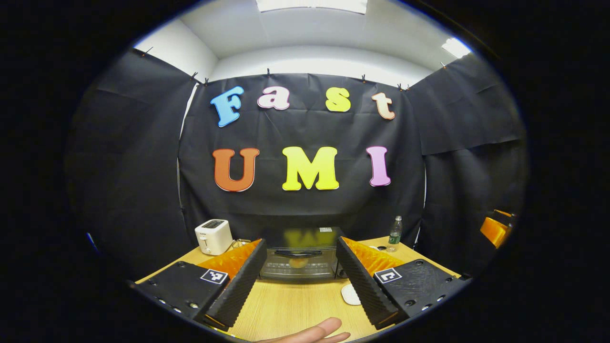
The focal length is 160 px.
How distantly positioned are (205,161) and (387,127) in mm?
1270

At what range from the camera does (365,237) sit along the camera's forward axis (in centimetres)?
85.8

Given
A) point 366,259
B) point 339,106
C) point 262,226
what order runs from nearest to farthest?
point 366,259 → point 262,226 → point 339,106

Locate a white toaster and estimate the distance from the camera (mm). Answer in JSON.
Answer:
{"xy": [213, 236], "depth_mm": 515}

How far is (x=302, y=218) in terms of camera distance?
833mm

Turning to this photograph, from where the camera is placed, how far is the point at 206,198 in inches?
31.67

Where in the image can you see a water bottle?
[393, 233]

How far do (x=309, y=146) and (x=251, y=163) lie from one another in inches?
14.37

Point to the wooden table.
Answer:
[286,305]

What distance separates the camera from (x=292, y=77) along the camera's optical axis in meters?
0.956

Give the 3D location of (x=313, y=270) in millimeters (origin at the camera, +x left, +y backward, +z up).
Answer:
(-34, -408, -359)

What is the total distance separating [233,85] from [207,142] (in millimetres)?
556

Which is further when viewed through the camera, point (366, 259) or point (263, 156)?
point (263, 156)

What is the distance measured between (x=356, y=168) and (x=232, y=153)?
763 mm

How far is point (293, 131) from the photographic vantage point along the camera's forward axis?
3.023ft

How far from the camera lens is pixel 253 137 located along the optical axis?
89.2cm

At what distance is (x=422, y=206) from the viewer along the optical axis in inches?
32.32

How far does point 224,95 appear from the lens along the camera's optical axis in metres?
0.885

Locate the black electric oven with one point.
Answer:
[298, 259]

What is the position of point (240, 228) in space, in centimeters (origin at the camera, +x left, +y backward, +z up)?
(37.9, -81.3, -37.1)
